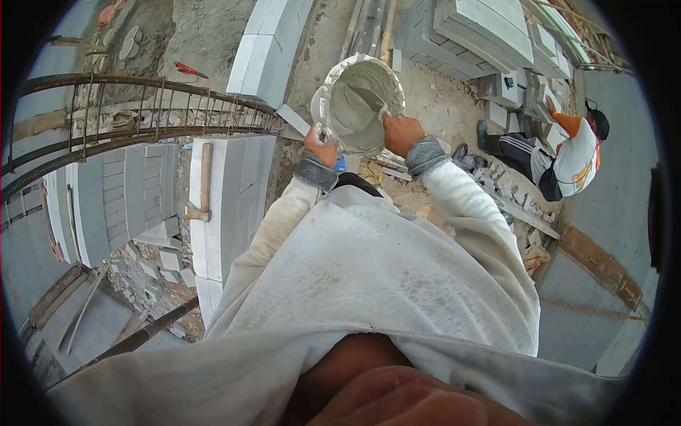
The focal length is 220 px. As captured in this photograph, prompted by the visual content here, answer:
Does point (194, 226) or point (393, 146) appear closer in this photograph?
point (393, 146)

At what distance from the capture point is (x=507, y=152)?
4.167ft

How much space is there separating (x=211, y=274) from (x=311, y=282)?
0.790 m

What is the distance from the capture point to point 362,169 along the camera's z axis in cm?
172.4

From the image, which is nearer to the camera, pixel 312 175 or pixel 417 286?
pixel 417 286

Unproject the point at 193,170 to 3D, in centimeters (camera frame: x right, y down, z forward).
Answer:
(-51.9, -18.2, 67.7)

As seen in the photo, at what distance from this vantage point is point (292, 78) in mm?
1247

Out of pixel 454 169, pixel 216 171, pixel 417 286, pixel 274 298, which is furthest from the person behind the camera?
pixel 216 171

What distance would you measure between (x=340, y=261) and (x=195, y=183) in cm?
69.2

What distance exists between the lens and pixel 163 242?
1.495 meters

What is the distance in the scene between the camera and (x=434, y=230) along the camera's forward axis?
1.141ft

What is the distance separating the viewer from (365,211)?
17.57 inches

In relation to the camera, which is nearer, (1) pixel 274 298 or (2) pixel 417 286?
(2) pixel 417 286

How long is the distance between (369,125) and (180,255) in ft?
6.703

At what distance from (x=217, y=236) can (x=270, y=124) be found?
0.920 meters

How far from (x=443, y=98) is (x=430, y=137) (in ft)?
5.515

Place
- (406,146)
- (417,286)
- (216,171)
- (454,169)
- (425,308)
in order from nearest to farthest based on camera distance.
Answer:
1. (425,308)
2. (417,286)
3. (454,169)
4. (406,146)
5. (216,171)

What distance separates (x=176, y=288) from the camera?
2.036 metres

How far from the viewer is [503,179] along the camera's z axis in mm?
1742

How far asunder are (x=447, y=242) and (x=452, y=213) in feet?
0.342

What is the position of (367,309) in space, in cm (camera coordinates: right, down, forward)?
(3.4, 9.0, 20.4)

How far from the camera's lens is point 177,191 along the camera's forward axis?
1.545 metres

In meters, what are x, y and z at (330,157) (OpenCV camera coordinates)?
(-0.006, -0.120, 0.419)
